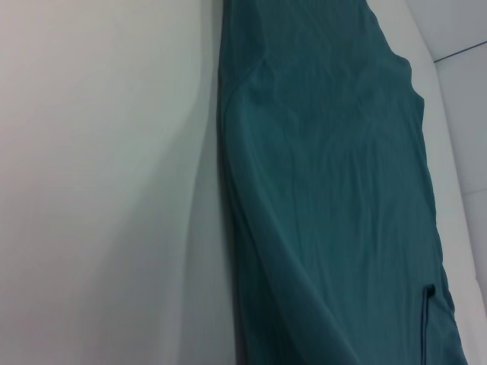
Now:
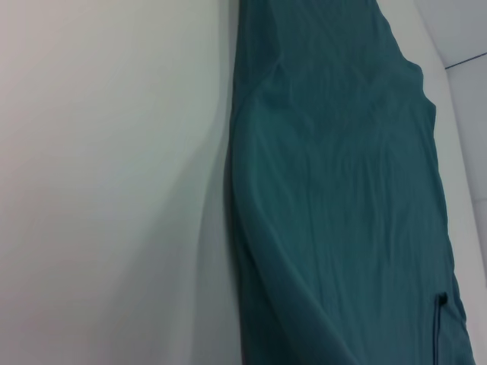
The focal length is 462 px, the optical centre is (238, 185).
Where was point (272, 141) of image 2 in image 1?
[258, 136]
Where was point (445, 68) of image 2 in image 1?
[434, 62]
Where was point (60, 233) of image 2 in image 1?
[43, 231]
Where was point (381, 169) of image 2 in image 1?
[369, 164]
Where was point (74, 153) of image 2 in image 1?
[56, 152]
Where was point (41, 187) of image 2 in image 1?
[23, 185]
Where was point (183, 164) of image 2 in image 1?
[168, 161]
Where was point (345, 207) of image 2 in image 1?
[332, 201]
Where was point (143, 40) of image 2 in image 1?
[126, 37]
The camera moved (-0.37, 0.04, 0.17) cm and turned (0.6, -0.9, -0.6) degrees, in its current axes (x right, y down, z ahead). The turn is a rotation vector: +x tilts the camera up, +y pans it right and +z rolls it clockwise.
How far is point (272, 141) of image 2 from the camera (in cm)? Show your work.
Match in image 1: (258, 136)
Lens distortion: small
With the camera's turn undone = (258, 136) rotated by (-0.6, 0.9, 0.6) degrees = (266, 141)
Disparity in x = 266 - 272 = -6 px, too small to triangulate
Estimated depth ≈ 28.3 cm
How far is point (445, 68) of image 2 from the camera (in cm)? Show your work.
Match in image 1: (434, 62)
Lens distortion: small
With the camera's turn undone = (434, 62) rotated by (-0.6, 0.9, 0.6) degrees = (443, 68)
Disparity in x = 443 - 445 = -2 px, too small to triangulate
Estimated depth ≈ 116.4 cm
